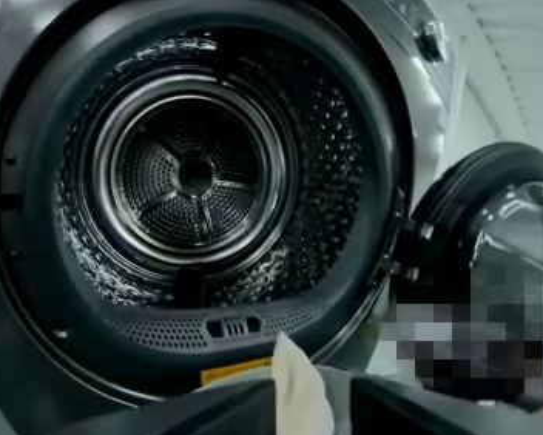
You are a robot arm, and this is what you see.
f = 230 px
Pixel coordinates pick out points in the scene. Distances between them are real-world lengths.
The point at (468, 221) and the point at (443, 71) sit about 24.5cm from each other.
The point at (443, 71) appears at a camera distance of 29.3cm.
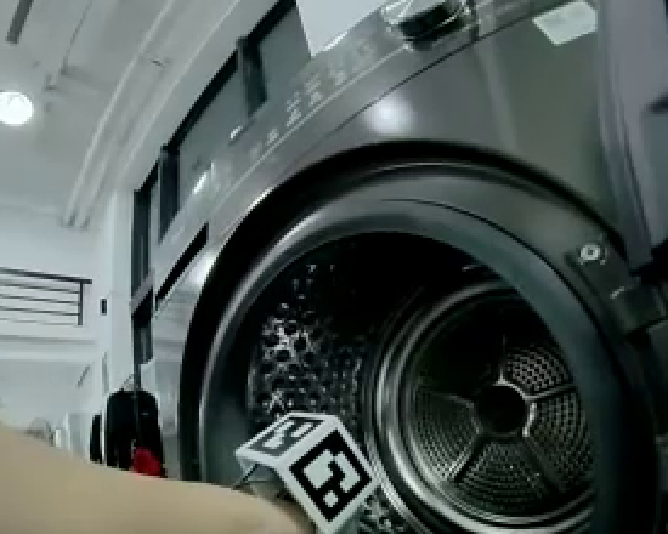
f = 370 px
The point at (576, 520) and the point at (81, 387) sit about 603.2cm from each other.
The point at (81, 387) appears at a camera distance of 464.5cm.
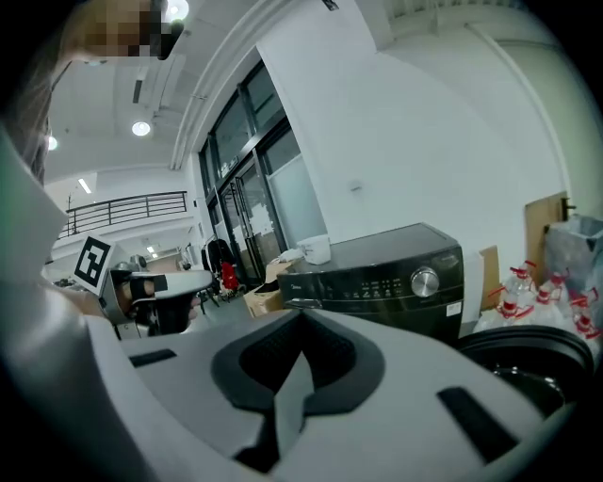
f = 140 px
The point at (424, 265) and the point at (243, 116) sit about 362.2cm from each other.
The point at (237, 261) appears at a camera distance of 307.3cm.
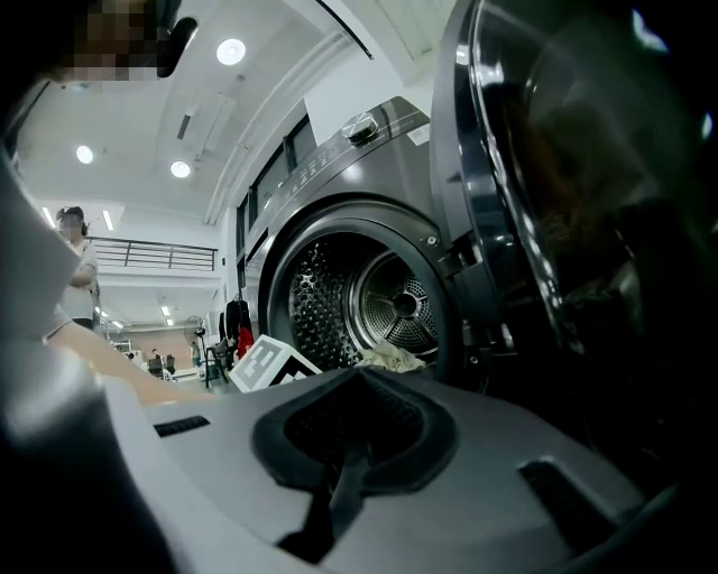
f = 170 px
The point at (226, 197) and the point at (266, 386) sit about 610.9cm from each other.
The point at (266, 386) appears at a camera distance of 12.7cm.
